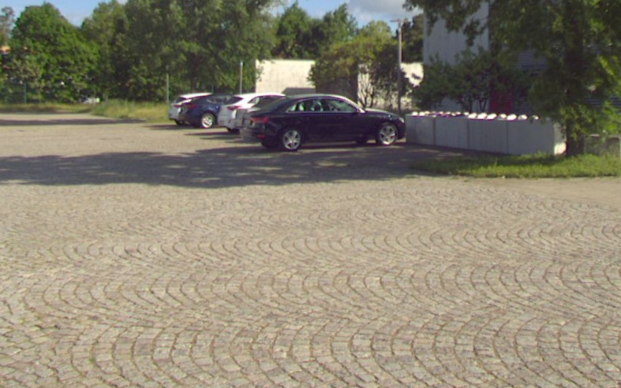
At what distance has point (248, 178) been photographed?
13.8 meters

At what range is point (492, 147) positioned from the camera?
748 inches

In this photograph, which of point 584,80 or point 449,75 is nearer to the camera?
point 584,80

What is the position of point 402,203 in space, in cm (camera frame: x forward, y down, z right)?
(1027, 11, 120)

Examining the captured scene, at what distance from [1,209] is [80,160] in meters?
9.94

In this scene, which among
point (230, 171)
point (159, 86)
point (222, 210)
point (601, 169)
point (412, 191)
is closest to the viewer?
point (222, 210)

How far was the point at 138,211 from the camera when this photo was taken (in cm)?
961

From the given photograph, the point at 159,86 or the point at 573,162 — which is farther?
the point at 159,86

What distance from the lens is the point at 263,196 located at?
1111cm

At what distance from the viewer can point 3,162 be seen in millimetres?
19607

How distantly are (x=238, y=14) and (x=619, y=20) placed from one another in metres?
27.3

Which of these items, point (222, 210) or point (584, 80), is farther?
point (584, 80)

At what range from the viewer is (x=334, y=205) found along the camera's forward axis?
10.1m

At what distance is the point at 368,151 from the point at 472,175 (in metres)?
6.29

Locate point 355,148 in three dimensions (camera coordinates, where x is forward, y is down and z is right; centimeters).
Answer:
(2070, -117, 118)

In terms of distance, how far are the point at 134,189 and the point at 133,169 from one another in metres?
3.99

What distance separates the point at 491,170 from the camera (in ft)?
45.0

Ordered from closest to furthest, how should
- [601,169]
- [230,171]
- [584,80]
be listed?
[601,169], [584,80], [230,171]

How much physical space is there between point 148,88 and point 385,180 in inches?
2536

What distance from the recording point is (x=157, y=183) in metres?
13.1

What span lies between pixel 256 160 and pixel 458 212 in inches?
357

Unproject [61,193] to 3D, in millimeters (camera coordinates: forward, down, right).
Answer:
(11935, -21, -3730)

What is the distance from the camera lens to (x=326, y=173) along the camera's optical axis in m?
14.6
